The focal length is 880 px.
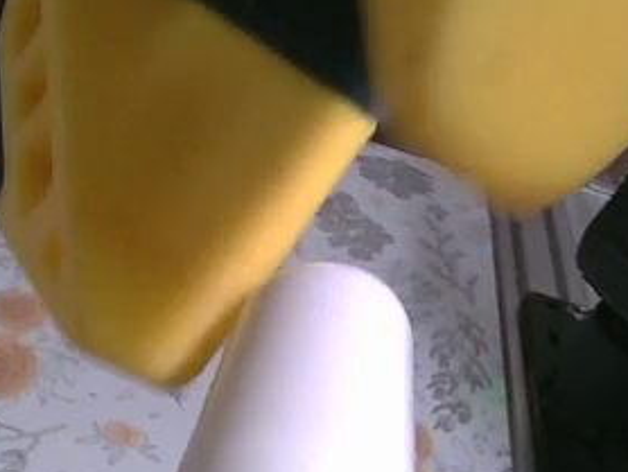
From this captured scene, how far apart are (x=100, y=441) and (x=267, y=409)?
32.3 cm

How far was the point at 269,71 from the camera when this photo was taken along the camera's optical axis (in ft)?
0.324

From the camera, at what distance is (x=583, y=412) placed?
46.3cm

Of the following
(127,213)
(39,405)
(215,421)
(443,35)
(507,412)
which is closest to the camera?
(443,35)

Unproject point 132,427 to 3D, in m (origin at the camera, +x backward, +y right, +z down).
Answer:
(-0.390, -0.082, 0.086)

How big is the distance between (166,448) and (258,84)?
0.313m

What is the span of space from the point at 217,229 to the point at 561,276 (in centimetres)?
54.6

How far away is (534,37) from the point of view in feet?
0.181

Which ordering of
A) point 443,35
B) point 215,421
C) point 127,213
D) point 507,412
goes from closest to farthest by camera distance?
1. point 443,35
2. point 215,421
3. point 127,213
4. point 507,412

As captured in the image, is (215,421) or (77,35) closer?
(215,421)

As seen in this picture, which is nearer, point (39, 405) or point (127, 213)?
point (127, 213)

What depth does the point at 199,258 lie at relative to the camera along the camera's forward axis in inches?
3.97

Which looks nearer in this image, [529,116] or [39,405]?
[529,116]

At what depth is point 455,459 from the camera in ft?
1.437

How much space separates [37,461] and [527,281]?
35.6 centimetres

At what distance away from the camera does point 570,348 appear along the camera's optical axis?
1.559 ft

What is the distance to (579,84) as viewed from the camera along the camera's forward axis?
0.057m

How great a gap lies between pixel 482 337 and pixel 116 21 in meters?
0.445

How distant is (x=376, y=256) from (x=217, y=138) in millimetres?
467

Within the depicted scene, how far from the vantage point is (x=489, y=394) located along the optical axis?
0.488 meters

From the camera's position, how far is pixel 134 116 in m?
0.106

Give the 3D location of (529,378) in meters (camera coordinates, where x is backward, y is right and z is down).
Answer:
(-0.505, 0.122, 0.081)

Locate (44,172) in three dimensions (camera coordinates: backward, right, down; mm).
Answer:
(-114, -36, -8)
